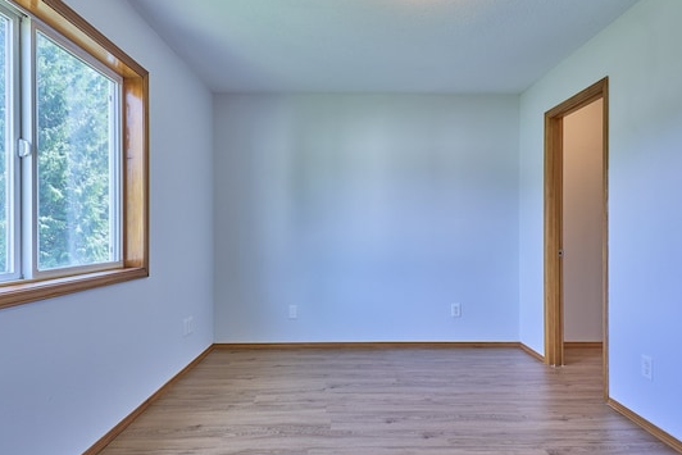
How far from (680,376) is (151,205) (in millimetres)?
3136

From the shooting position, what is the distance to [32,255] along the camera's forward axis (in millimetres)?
1682

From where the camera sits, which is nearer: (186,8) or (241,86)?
(186,8)

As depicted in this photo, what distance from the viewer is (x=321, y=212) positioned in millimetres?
3576

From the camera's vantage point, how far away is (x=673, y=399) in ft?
6.12

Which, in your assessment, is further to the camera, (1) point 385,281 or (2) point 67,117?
(1) point 385,281

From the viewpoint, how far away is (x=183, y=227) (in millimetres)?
2966

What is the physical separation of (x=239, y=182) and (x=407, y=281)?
6.07 ft

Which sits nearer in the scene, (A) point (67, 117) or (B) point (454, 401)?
(A) point (67, 117)

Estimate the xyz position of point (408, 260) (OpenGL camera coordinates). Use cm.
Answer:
(65, -32, -357)

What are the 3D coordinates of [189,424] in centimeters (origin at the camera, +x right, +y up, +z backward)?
(-86, -112, -216)

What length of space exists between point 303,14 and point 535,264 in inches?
107

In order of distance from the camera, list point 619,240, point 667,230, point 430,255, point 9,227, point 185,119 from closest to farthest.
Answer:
point 9,227
point 667,230
point 619,240
point 185,119
point 430,255

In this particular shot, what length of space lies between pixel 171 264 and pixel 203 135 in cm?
124

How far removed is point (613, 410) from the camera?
226cm

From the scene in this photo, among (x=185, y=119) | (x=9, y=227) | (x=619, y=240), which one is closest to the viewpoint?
(x=9, y=227)

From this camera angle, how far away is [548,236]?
3.07 m

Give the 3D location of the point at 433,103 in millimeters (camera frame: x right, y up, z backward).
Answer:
(894, 1189, -3569)

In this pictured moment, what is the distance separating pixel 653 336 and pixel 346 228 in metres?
2.36

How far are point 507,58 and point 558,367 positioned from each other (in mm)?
2465

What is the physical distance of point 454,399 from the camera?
2.45 metres

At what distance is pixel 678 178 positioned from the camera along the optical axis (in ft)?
6.02

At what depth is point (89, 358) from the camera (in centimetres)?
185
